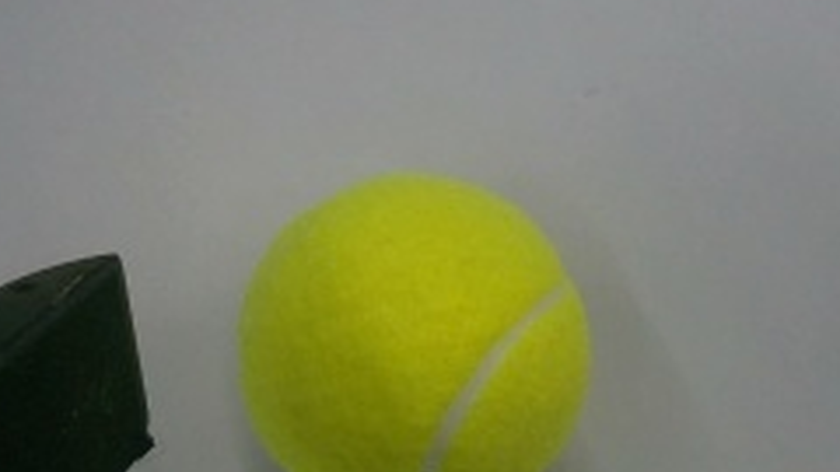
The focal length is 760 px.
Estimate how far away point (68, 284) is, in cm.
7.9
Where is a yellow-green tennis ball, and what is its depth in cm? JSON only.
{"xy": [414, 316], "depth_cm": 11.9}
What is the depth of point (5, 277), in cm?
18.6
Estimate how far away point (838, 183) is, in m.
0.202
